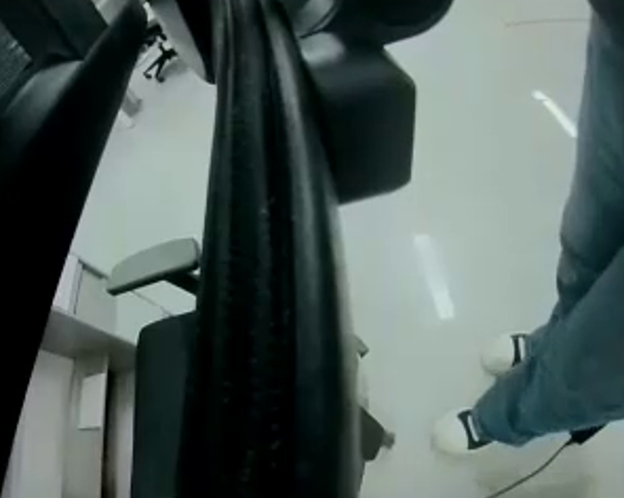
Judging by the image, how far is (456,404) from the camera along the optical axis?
888mm

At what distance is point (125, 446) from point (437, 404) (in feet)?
3.87

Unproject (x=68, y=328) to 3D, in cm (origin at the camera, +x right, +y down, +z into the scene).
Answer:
(-75.8, 21.4, 79.1)

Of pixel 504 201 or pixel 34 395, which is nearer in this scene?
pixel 34 395

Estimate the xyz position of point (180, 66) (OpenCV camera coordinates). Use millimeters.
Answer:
(-1198, -1898, 2982)

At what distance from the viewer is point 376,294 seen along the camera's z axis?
3.834ft

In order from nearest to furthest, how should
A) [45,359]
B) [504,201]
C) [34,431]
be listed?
1. [34,431]
2. [45,359]
3. [504,201]

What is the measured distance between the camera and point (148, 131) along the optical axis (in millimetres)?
2441

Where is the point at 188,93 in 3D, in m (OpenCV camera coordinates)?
(-0.960, -1.354, 2.563)

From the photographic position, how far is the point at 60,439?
2.455 feet

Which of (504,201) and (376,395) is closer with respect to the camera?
(376,395)

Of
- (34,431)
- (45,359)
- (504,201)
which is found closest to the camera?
(34,431)

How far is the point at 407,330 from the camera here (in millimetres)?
1064

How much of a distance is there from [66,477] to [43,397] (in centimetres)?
30.7

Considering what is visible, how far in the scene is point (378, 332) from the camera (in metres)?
1.08

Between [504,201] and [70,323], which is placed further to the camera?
[504,201]

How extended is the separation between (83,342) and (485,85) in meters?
2.22

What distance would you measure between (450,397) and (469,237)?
0.59 m

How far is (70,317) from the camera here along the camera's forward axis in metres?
0.76

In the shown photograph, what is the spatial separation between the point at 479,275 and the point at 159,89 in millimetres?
3117

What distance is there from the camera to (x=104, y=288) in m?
0.97

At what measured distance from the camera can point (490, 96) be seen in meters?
1.61

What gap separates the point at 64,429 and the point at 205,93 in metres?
2.52
